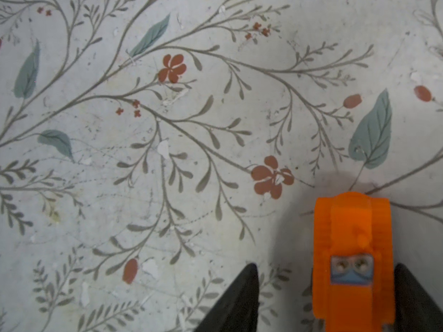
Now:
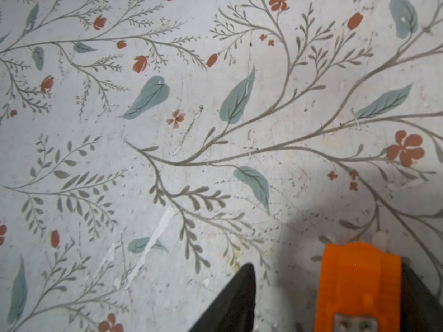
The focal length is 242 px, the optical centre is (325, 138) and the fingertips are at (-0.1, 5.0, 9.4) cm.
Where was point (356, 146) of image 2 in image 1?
[134, 80]
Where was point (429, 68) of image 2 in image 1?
out of view
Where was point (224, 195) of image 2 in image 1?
[32, 162]
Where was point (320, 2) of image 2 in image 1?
out of view
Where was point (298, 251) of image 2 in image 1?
[103, 182]
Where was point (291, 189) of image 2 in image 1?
[88, 135]
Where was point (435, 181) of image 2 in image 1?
[196, 87]
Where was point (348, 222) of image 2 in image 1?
[137, 143]
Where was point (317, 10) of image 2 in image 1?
out of view
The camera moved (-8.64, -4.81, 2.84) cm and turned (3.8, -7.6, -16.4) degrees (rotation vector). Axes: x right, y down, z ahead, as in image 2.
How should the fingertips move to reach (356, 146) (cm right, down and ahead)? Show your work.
Same point in image 1: (134, 80)
Lens distortion: small
Without the rotation = (134, 80) rotated by (-3.8, 7.6, 16.4) degrees = (203, 59)
Disparity in x = 203 − 356 = -153 px
Pixels from centre = 203 − 325 = -122 px
Depth = (focal length × move right − pixels from centre × move ahead) ÷ disparity = (242 × (-8.64) − (-122) × 2.84) ÷ (-153) = (-2090.88 − (-346.48)) ÷ (-153) = -1744.4 ÷ (-153) = 11.4 cm
Right of the camera = (x − centre x) × depth ÷ focal length = (356 − 325) × 11.4 ÷ 242 = 1.5 cm
Down from the camera = (y − centre y) × depth ÷ focal length = (146 − 138) × 11.4 ÷ 242 = 0.4 cm
Offset = (right, down, depth) − fingertips = (1.5, 0.4, 11.4) − (-0.1, 5.0, 9.4) = (1.6, -4.6, 2.0) cm
Between the fingers? no
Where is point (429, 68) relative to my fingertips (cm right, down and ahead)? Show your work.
Same point in image 1: out of view, so can't triangulate
Estimated depth ≈ 11.4 cm
Right of the camera ≈ 4.9 cm
Down from the camera ≈ -3.1 cm
Offset = (right, down, depth) − fingertips = (4.9, -3.1, 11.4) − (-0.1, 5.0, 9.4) = (5.0, -8.1, 2.0) cm
Between the fingers? no
